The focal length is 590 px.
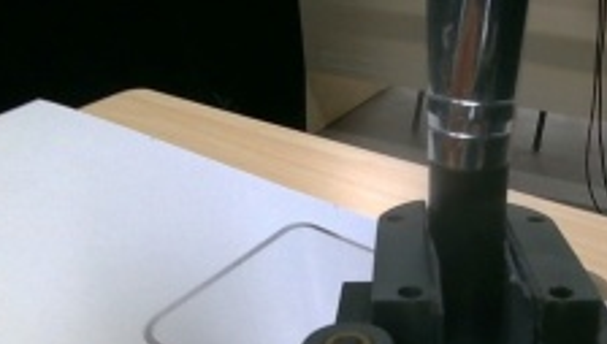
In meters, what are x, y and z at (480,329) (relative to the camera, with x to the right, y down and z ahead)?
(0.028, 0.025, 0.088)

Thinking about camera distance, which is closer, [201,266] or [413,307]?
[413,307]

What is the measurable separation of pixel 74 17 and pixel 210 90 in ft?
0.980

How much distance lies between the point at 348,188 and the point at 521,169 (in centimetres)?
132.6

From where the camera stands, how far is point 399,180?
44.3cm

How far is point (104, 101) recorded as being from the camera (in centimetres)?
68.6

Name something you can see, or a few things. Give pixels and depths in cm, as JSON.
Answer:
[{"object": "dark-handled brush", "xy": [470, 231], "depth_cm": 8.5}]

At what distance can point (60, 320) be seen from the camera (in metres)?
0.331

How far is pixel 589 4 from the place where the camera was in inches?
48.32

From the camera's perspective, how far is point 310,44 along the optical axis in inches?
72.12

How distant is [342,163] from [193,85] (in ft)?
2.525

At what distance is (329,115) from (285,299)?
1.902 metres

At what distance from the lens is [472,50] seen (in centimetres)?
7.5

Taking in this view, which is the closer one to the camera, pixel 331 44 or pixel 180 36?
pixel 180 36

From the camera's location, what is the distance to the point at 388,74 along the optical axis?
1.683 m

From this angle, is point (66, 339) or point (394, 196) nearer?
point (66, 339)

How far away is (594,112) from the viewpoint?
1.321 meters

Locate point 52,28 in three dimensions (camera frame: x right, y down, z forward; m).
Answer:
(-0.365, -0.211, 0.971)
